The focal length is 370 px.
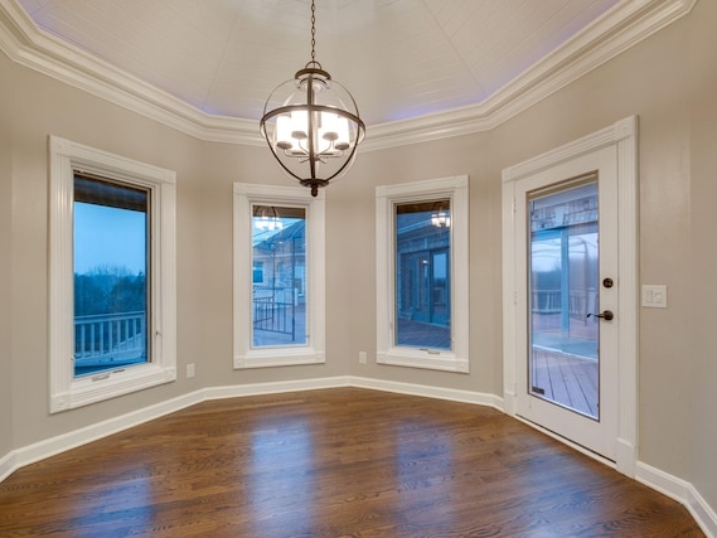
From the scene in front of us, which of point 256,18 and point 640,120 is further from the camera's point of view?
point 256,18

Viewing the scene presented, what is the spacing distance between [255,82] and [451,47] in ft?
5.55

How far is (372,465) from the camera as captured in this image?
7.82 ft

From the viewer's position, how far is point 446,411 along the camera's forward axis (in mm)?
3326

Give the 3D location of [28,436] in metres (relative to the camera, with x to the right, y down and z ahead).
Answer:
(-2.16, 1.10, 2.37)

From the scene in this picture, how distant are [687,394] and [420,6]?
9.72 feet

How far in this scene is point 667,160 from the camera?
6.92ft

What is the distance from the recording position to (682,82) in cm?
205

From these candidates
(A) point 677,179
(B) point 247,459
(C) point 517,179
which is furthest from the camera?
(C) point 517,179

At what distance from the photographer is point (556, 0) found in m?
2.39

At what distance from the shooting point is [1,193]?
2.18 m

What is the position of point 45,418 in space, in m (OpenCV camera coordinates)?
(-2.13, 1.02, 2.47)

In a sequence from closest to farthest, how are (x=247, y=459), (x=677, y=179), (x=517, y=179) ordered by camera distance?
(x=677, y=179)
(x=247, y=459)
(x=517, y=179)

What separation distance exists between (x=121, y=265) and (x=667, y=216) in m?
3.81

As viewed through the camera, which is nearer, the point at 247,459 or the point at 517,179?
the point at 247,459

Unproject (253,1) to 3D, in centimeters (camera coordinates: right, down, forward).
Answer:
(-75, -189, 262)

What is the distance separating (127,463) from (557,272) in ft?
10.8

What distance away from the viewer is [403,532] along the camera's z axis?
177cm

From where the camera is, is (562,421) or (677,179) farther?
(562,421)

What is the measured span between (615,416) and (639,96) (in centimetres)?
196

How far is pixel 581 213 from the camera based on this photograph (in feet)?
8.68

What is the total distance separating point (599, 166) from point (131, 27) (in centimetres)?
333

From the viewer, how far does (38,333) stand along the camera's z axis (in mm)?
2420
